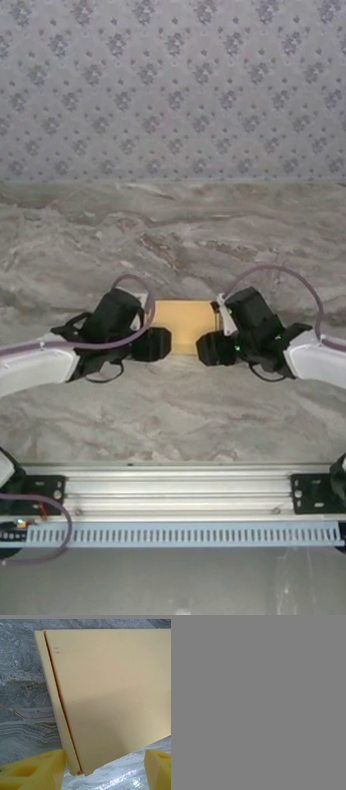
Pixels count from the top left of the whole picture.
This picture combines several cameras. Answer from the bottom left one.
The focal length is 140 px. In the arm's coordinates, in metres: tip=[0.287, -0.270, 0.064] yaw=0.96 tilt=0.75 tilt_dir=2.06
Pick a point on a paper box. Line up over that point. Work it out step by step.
Paper box: at (122, 686)
Where the gripper would land: (102, 756)
Error right in the image: about 0.017 m
Error up in the image: about 0.052 m
Image right, in the arm's axes = (cos(yaw), sin(yaw)) = (cos(0.96), sin(0.96)) = (0.574, 0.819)
Image up, in the arm's axes = (-sin(yaw), cos(yaw)) = (-0.819, 0.574)
Move = error right * image right + error up * image up = 0.017 * (0.574, 0.819) + 0.052 * (-0.819, 0.574) = (-0.033, 0.044) m
Target = tip + move = (0.287, -0.270) + (-0.033, 0.044) = (0.254, -0.226) m
Distance to move = sqrt((-0.033)^2 + 0.044^2) = 0.055 m
Lined up already (within 0.02 m)? 0.055 >= 0.02, so no
